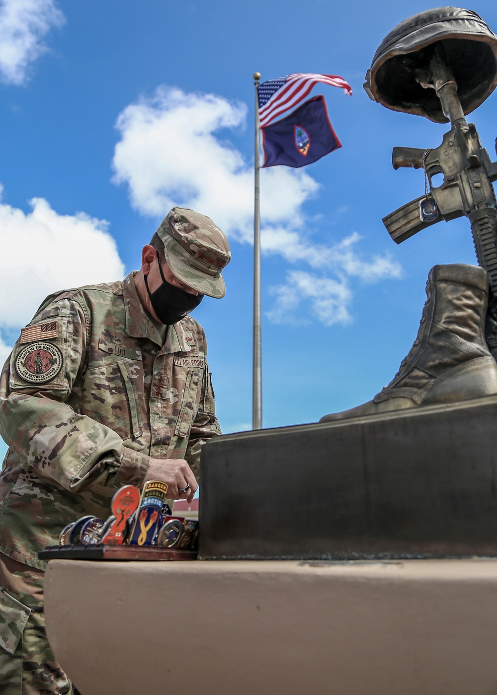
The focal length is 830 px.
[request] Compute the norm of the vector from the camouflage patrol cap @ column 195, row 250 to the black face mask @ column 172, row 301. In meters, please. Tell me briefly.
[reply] Roughly 0.14 m.
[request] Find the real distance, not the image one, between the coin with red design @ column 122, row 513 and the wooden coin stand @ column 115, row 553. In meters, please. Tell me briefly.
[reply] It's about 0.08 m.
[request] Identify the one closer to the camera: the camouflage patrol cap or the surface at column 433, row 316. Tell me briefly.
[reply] The surface at column 433, row 316 is in front.
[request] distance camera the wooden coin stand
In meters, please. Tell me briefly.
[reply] 1.28 m, roughly.
